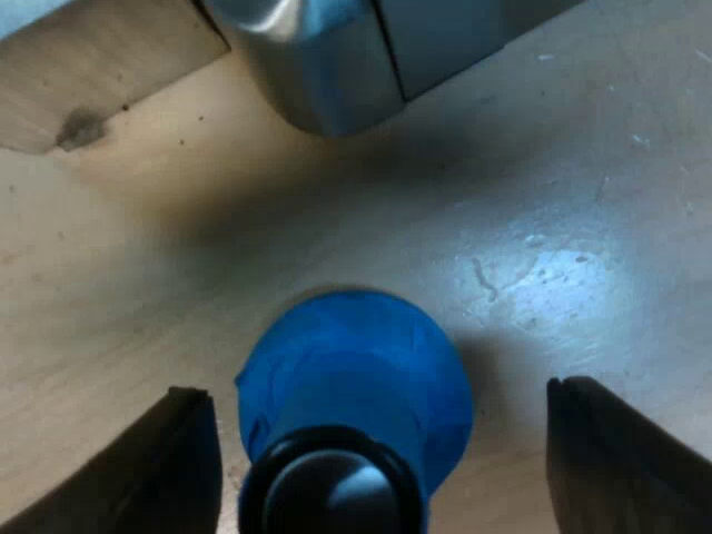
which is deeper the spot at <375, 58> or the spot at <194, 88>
The spot at <194, 88>
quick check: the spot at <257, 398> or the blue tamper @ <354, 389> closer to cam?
The blue tamper @ <354, 389>
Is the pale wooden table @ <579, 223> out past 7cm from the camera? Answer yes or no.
Yes
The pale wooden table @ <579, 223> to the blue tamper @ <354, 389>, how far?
7.6cm
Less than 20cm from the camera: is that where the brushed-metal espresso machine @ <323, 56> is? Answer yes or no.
Yes
